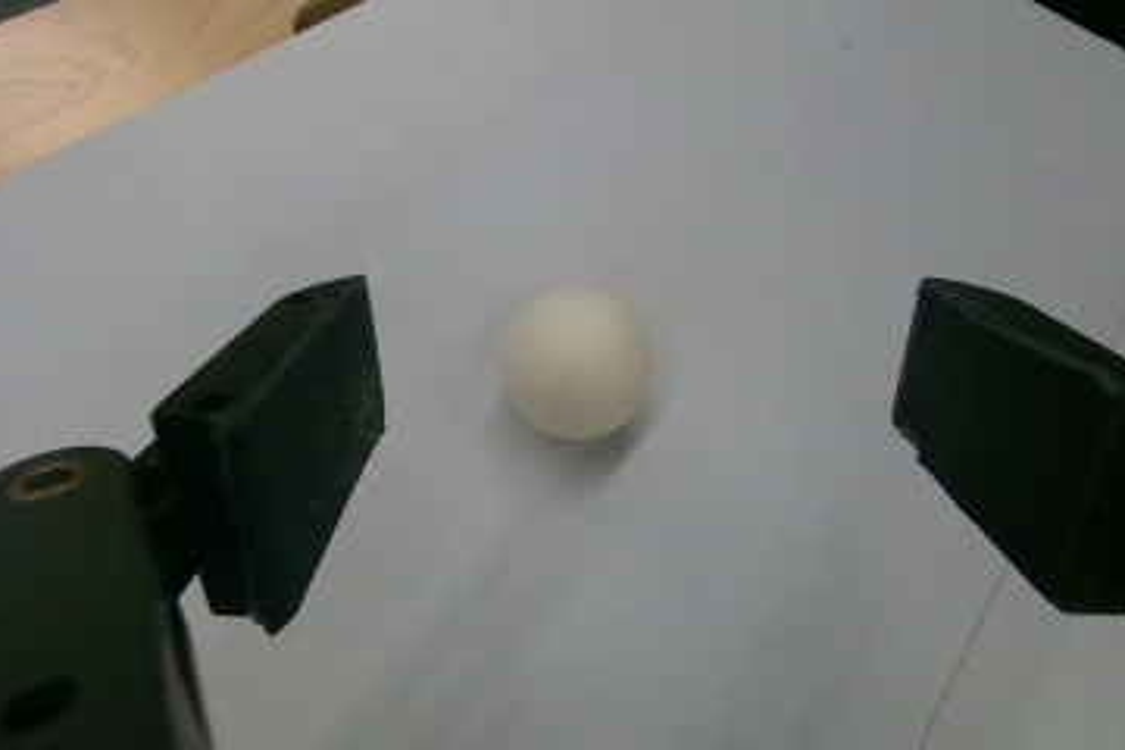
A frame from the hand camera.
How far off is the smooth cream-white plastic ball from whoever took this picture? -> about 6.4 in
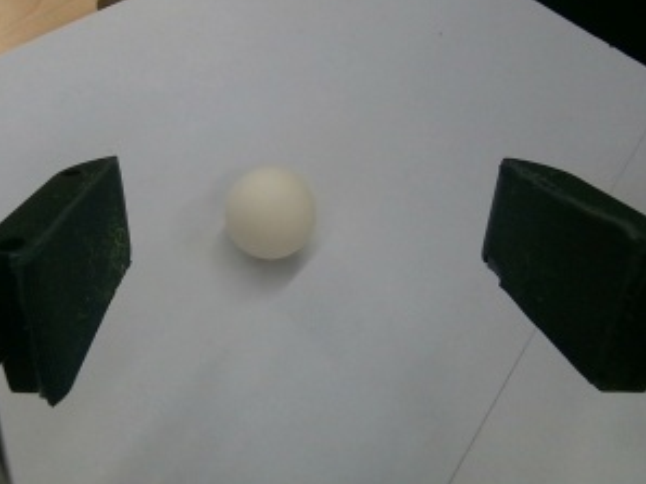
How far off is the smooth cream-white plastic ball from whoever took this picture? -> about 7.5 in
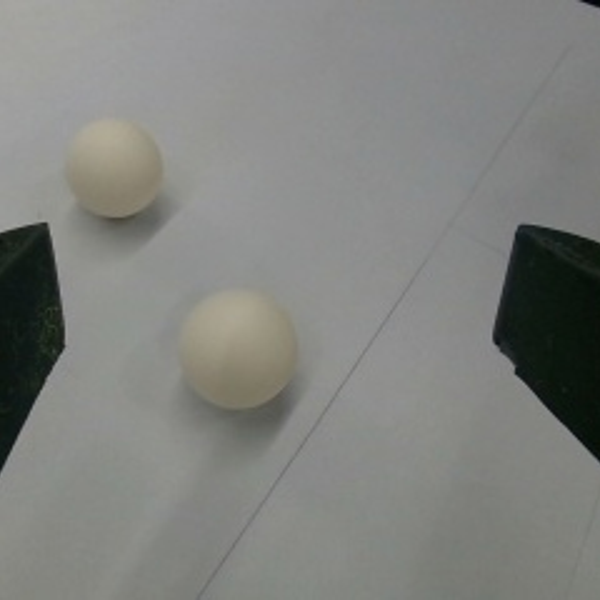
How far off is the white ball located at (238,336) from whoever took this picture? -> about 6.6 in
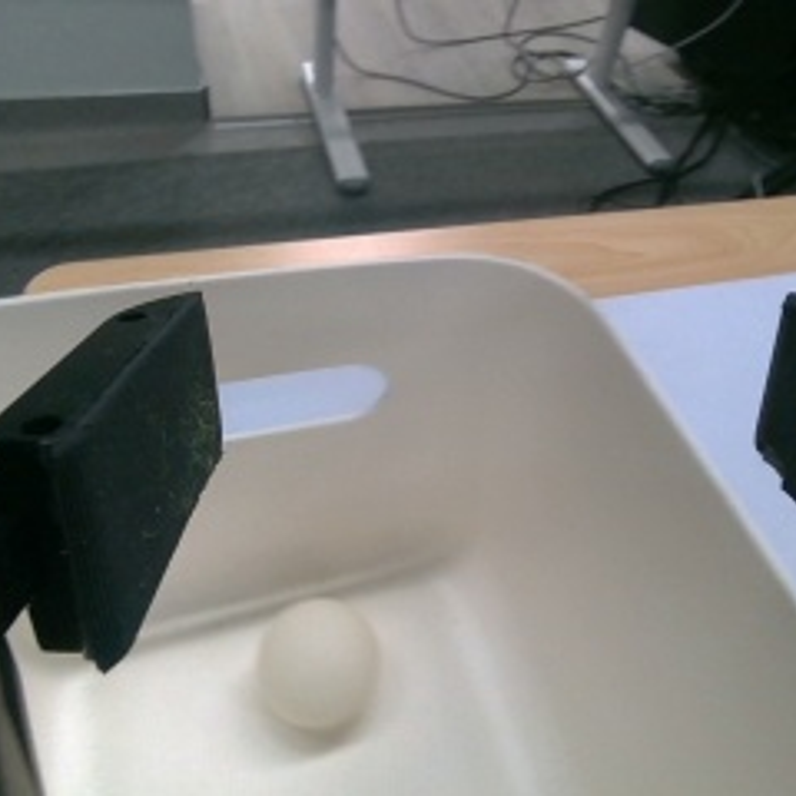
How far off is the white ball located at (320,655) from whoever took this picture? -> about 9.6 in
